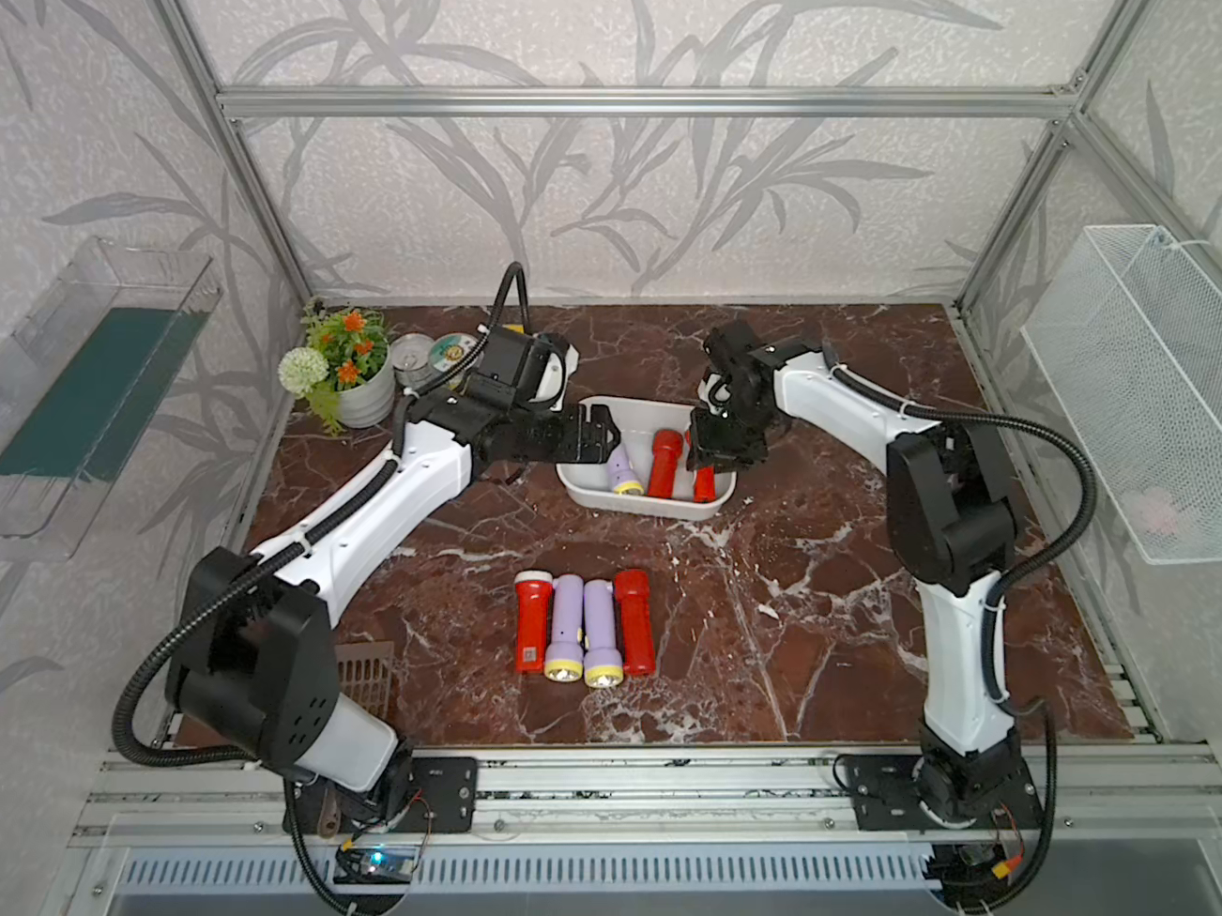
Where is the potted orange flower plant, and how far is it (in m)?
(344, 370), 0.969 m
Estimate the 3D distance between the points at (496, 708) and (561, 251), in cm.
71.1
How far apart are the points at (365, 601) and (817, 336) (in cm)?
82.5
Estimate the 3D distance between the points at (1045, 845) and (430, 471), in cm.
74.6
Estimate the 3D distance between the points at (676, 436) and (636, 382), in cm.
16.1
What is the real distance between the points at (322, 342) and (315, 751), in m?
0.567
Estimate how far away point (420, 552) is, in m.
0.933
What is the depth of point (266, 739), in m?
0.431
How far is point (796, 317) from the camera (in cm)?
121.7
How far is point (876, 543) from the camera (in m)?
0.946
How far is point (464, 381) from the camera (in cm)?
68.0
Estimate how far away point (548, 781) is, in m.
0.776
